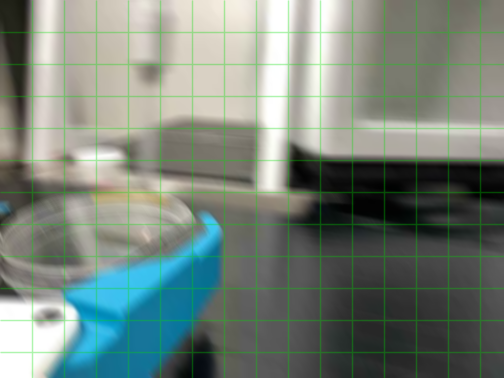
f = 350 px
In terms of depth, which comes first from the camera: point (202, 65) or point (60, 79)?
point (60, 79)
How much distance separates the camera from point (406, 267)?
about 25.3 cm
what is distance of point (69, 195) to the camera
about 34.3 cm
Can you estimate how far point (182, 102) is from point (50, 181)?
about 86.1 cm
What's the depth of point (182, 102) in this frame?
about 120.1 cm
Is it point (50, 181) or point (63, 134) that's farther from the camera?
point (63, 134)
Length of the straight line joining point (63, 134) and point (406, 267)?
about 43.2 cm
